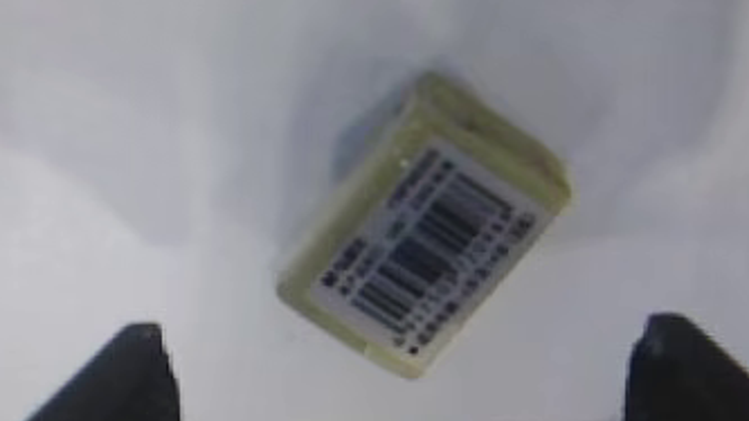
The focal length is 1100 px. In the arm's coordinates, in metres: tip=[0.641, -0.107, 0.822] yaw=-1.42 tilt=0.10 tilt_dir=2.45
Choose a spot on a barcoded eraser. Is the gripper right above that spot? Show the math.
Barcoded eraser: pixel (426, 221)
Spot straight below the gripper: (400, 281)
Error right in the picture: about 0.003 m
Error up in the picture: about 0.008 m
Picture right, in the arm's axes = (cos(yaw), sin(yaw)) = (cos(-1.42), sin(-1.42)) = (0.150, -0.989)
Picture up, in the arm's axes = (-sin(yaw), cos(yaw)) = (0.989, 0.150)
Move = error right * picture right + error up * picture up = 0.003 * (0.150, -0.989) + 0.008 * (0.989, 0.150) = (0.008, -0.002) m
Goal = tip + move = (0.641, -0.107) + (0.008, -0.002) = (0.649, -0.109) m
Length of the move = sqrt(0.008^2 + (-0.002)^2) = 0.008 m
Lined up (within 0.02 m)? 0.008 < 0.02, so yes
